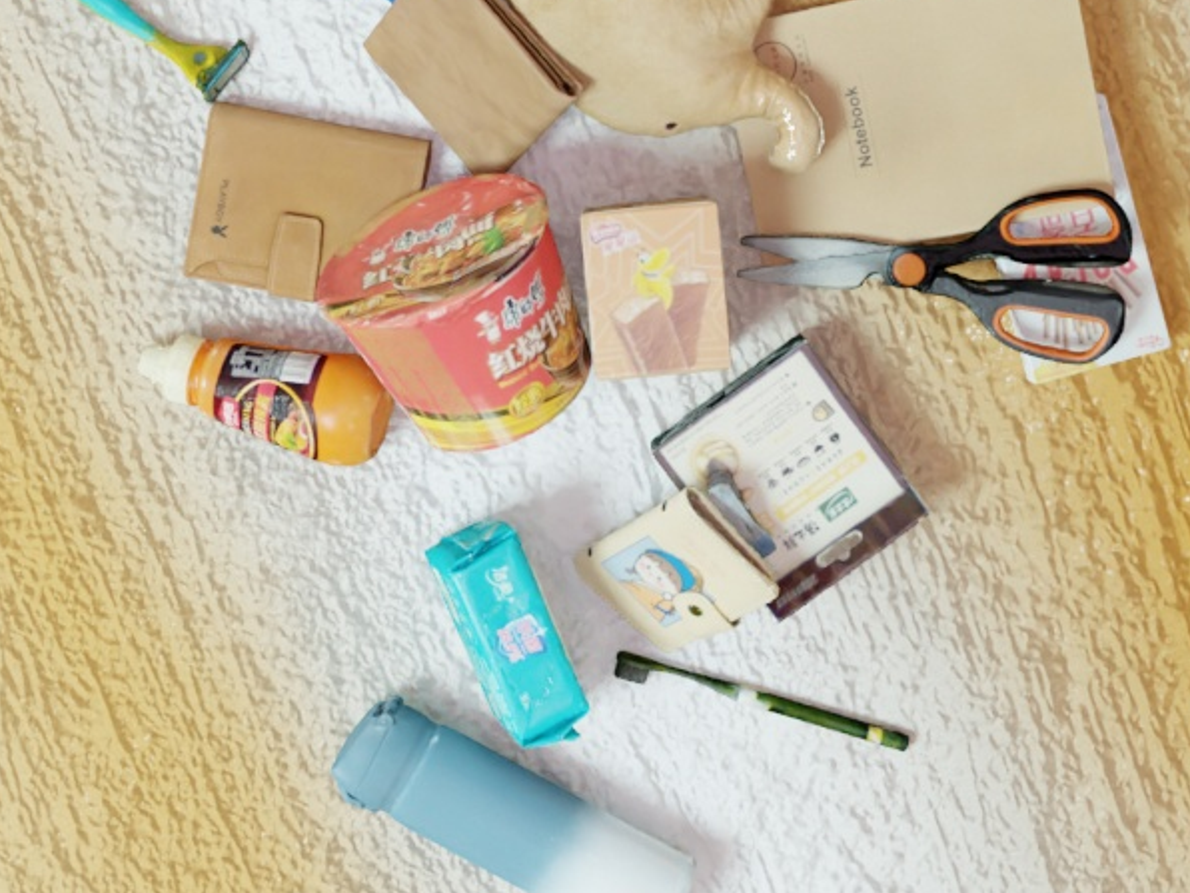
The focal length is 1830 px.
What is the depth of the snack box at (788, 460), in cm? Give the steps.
Edge pixels: (728, 384), (861, 564)
Real size across the line of sight ≈ 13.2 cm
Apparent size = √((861 − 728)² + (564 − 384)²) = 224 px
Distance = focal length × real size ÷ apparent size = 1830 × 13.2 ÷ 224 = 107.8 cm
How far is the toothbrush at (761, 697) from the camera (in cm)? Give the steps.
Edge pixels: (614, 662), (911, 740)
Real size across the line of sight ≈ 18.6 cm
Apparent size = √((911 − 614)² + (740 − 662)²) = 307 px
Distance = focal length × real size ÷ apparent size = 1830 × 18.6 ÷ 307 = 110.9 cm
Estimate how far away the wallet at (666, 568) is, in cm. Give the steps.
Edge pixels: (633, 519), (731, 629)
Real size across the line of sight ≈ 8.6 cm
Apparent size = √((731 − 633)² + (629 − 519)²) = 147 px
Distance = focal length × real size ÷ apparent size = 1830 × 8.6 ÷ 147 = 107.1 cm
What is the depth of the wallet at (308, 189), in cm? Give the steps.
Edge pixels: (203, 145), (424, 186)
Real size across the line of sight ≈ 13.2 cm
Apparent size = √((424 − 203)² + (186 − 145)²) = 225 px
Distance = focal length × real size ÷ apparent size = 1830 × 13.2 ÷ 225 = 107.4 cm
